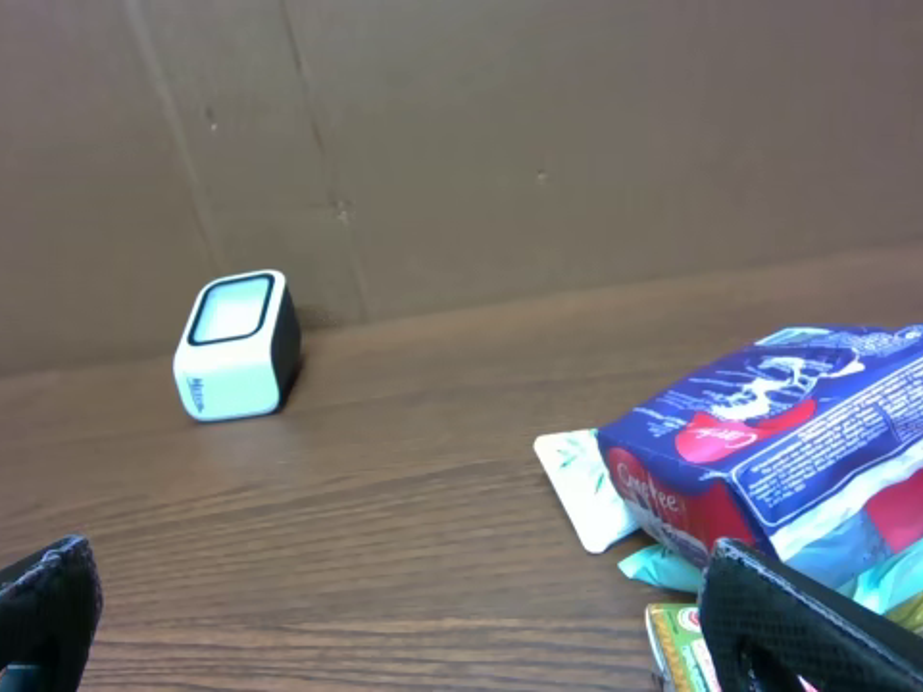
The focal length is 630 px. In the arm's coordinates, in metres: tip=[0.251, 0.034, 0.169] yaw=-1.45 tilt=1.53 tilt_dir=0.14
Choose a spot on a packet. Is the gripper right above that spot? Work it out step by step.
Packet: at (825, 433)
Spot straight below the gripper: below the picture
Offset right in the picture ≈ 0.124 m
Offset up in the picture ≈ 0.097 m
Picture right, in the arm's axes = (cos(yaw), sin(yaw)) = (cos(-1.45), sin(-1.45)) = (0.121, -0.993)
Picture up, in the arm's axes = (-sin(yaw), cos(yaw)) = (0.993, 0.121)
Move = offset right × picture right + offset up × picture up = 0.124 × (0.121, -0.993) + 0.097 × (0.993, 0.121) = (0.111, -0.111) m
Goal = tip + move = (0.251, 0.034) + (0.111, -0.111) = (0.362, -0.077) m
Length of the move = √(0.111² + (-0.111)²) = 0.157 m
Lined up (within 0.02 m)? 0.157 ≥ 0.02, so no
